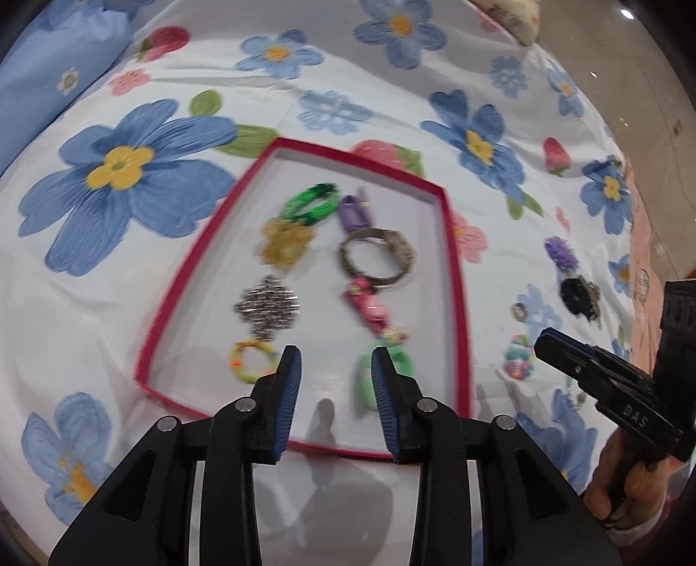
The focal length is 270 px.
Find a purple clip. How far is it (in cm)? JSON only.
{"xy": [353, 209], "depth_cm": 25.6}
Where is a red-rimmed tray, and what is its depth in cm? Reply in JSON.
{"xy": [194, 333], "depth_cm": 16.2}
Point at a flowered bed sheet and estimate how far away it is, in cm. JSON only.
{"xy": [421, 87], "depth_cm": 39.3}
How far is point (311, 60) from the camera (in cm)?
33.7
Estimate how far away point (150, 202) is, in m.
0.195
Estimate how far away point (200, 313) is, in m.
0.171
